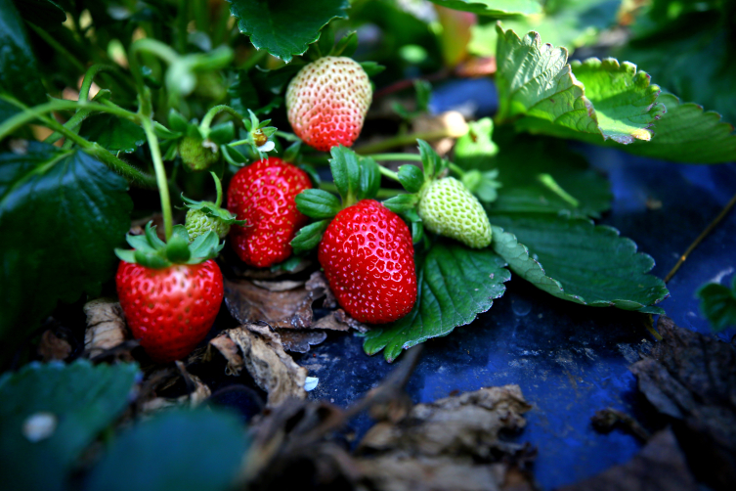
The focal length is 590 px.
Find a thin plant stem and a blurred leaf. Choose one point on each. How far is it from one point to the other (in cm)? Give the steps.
Thin plant stem: pixel (159, 176), depth ≈ 16.1 cm
Blurred leaf: pixel (578, 260), depth ≈ 21.4 cm
Offset across the image ≈ 13.5 cm
Depth offset = 21.4 - 16.1 = 5.3 cm
Distance = sqrt(offset across the image^2 + depth offset^2) = sqrt(13.5^2 + 5.3^2) = 14.5 cm
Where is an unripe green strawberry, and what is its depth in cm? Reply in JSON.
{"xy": [328, 102], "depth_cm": 20.0}
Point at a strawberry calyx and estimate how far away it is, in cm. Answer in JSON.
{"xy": [169, 249], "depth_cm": 16.2}
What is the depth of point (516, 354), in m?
0.19
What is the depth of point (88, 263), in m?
0.18
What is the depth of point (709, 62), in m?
0.27
